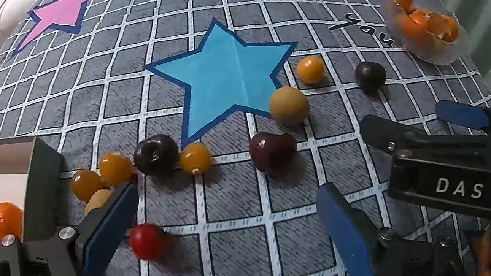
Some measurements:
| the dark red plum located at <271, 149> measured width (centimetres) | 3 |
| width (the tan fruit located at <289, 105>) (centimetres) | 3 |
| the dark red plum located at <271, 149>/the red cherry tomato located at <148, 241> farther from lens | dark red plum |
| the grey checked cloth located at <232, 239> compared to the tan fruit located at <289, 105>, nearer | grey checked cloth |
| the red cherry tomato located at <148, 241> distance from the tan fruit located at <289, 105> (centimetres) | 12 |
